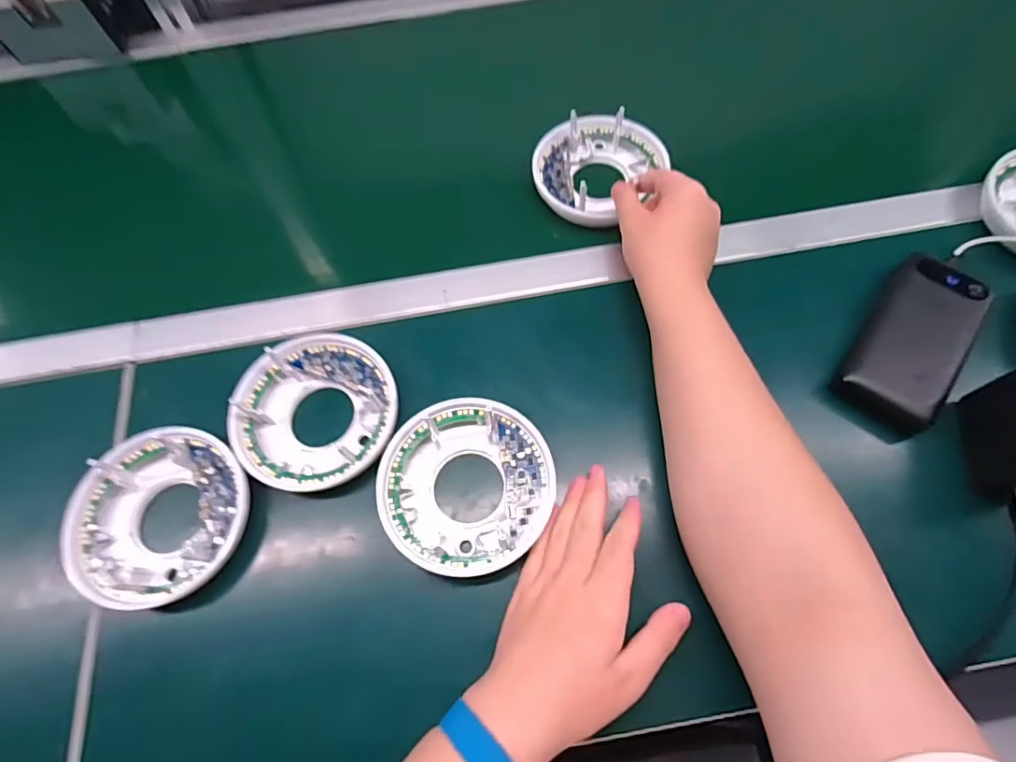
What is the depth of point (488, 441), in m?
0.399
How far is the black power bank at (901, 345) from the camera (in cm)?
44.1
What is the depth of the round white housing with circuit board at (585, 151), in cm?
53.1
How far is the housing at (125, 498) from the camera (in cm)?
40.6
